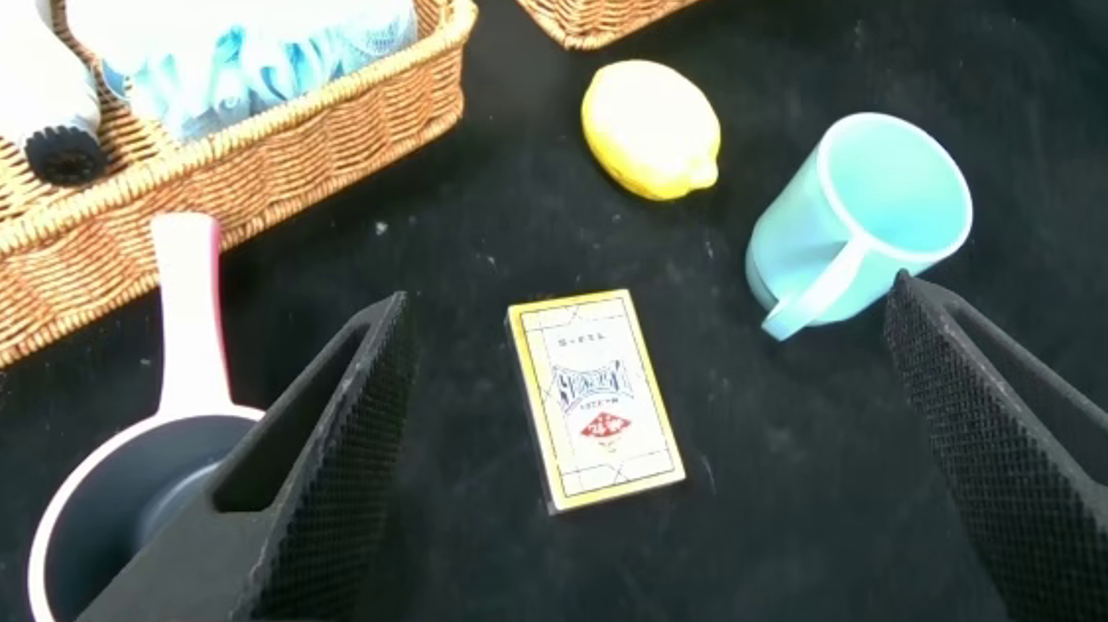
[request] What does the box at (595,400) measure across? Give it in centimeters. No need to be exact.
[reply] 6
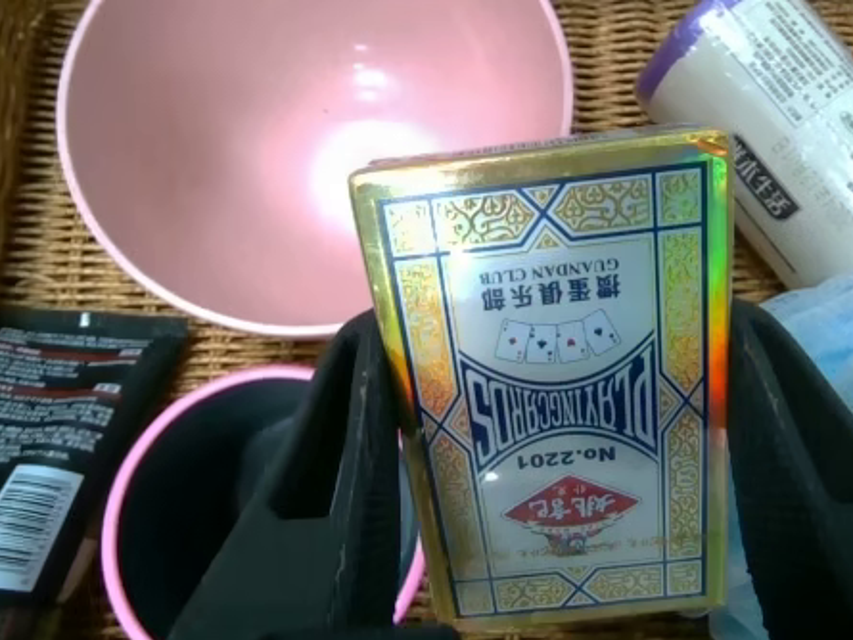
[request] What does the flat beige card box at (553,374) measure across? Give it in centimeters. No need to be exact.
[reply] 6
